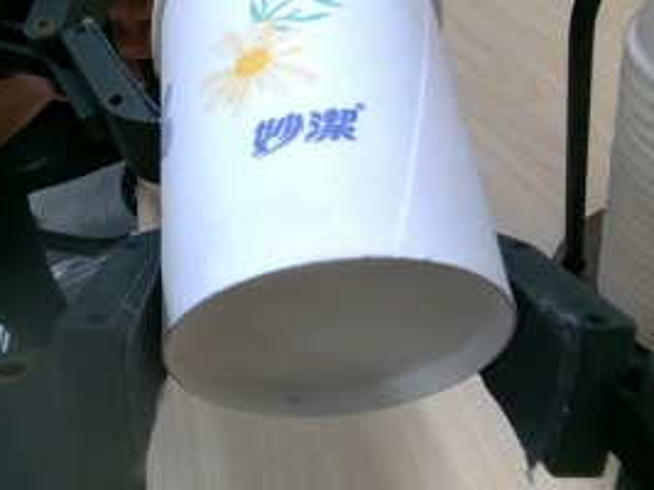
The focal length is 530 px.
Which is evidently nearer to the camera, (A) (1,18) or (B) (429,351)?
(B) (429,351)

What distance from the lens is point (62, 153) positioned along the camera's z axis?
15.89 inches

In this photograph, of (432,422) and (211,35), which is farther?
(432,422)

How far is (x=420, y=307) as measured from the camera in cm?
7.0

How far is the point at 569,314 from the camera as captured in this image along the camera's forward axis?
2.78 inches

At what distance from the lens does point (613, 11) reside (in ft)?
1.14

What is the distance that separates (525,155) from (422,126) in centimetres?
23.9

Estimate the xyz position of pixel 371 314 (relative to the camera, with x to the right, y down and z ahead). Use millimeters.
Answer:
(5, 9, 69)

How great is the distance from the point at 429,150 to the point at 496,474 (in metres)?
0.16

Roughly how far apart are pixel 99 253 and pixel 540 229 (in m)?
1.27

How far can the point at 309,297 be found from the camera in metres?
0.06

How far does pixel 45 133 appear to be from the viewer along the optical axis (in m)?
0.41

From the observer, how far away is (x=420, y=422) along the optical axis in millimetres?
209

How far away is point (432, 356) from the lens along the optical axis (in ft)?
0.27

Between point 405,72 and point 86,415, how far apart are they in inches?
2.30

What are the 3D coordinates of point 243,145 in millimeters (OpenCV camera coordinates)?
(-10, -12, 65)

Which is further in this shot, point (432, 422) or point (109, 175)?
point (109, 175)

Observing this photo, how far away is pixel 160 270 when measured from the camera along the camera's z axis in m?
0.07

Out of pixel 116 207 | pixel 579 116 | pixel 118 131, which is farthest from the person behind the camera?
pixel 116 207

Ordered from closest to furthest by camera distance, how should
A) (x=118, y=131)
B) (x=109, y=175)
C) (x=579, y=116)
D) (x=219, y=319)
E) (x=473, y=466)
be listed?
(x=219, y=319) < (x=118, y=131) < (x=579, y=116) < (x=473, y=466) < (x=109, y=175)

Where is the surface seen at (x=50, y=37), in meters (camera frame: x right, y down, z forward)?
(-0.068, -0.051, 0.123)

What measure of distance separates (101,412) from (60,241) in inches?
54.74
